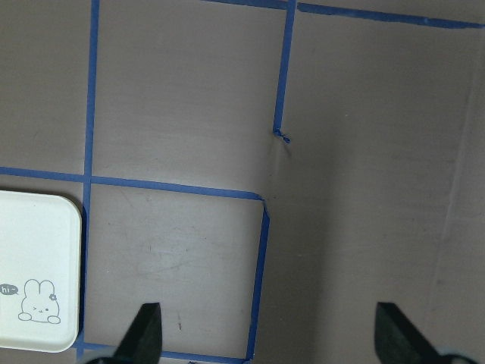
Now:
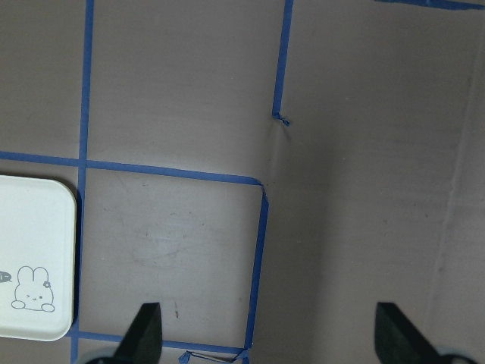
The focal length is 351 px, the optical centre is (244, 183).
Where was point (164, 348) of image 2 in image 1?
[167, 358]
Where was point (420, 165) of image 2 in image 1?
[419, 180]
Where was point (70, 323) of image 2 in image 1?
[75, 334]
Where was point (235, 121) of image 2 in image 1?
[236, 138]
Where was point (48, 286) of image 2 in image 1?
[54, 298]
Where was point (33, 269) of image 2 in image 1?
[40, 282]
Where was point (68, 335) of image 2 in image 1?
[74, 346]
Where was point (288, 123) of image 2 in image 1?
[288, 140]
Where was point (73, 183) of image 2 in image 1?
[78, 199]
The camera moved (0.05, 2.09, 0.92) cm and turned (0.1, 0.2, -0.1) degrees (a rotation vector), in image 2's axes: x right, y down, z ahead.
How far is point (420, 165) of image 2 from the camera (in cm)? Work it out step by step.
Match in image 1: (419, 180)
Lens distortion: small
Corrected for the turn = (419, 180) rotated by (-0.1, -0.2, 0.1) degrees = (417, 181)
Disparity in y = 181 - 165 = 16 px
Pixels from centre = 181 - 183 = -2 px
Depth = (focal length * move down - pixels from centre * move ahead) / disparity = (351 * 2.09 - (-2) * 0.92) / 16 = (733.59 - (-1.84)) / 16 = 735.43 / 16 = 46.0 cm
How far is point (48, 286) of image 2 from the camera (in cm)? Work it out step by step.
Match in image 1: (54, 298)
Lens distortion: small
Corrected for the turn = (54, 298) rotated by (-0.1, -0.2, 0.1) degrees = (52, 299)
Disparity in y = 299 - 286 = 13 px
Pixels from centre = 299 - 183 = 116 px
Depth = (focal length * move down - pixels from centre * move ahead) / disparity = (351 * 2.09 - 116 * 0.92) / 13 = (733.59 - 106.72) / 13 = 626.87 / 13 = 48.2 cm
